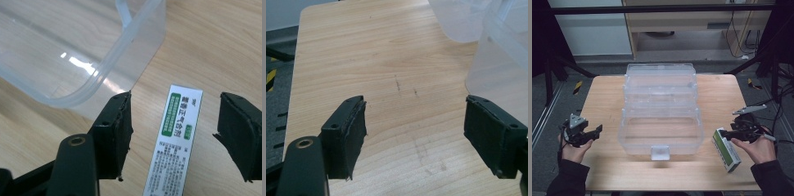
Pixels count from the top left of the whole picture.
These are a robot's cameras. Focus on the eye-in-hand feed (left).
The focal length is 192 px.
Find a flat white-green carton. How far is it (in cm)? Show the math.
Position in the image: (175, 137)
Opposite edges: (157, 141), (191, 148)
Size in the image = √((191 - 157)² + (148 - 141)²) = 35 px
Real size ≈ 2.7 cm
Distance = focal length · real size / size in the image = 192 · 2.7 / 35 = 14.8 cm
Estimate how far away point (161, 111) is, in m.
0.250
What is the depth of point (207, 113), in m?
0.247
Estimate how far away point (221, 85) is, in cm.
25.9
